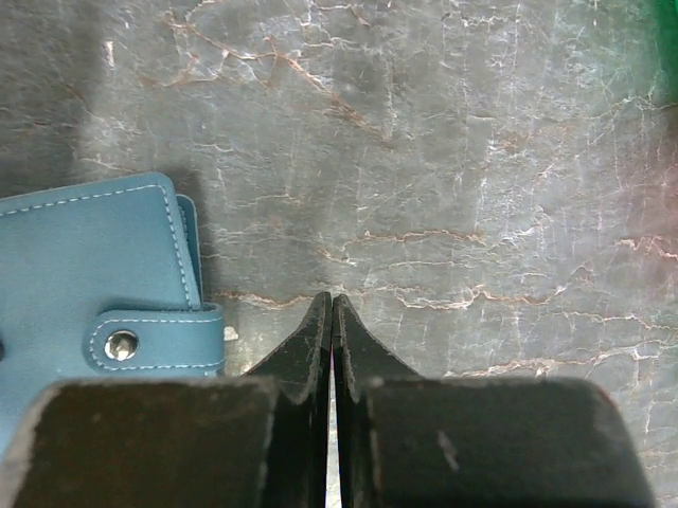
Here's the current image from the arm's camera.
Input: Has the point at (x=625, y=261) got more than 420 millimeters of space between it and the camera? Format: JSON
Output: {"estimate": false}
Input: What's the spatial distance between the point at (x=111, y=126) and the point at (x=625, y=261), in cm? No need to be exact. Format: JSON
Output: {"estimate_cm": 24}
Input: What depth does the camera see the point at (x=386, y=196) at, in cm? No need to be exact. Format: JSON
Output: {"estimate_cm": 17}
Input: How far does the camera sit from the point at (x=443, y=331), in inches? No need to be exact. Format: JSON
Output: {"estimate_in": 7}
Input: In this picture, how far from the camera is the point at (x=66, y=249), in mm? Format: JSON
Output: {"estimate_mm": 121}
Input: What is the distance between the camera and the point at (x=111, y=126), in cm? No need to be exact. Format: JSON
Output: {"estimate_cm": 13}
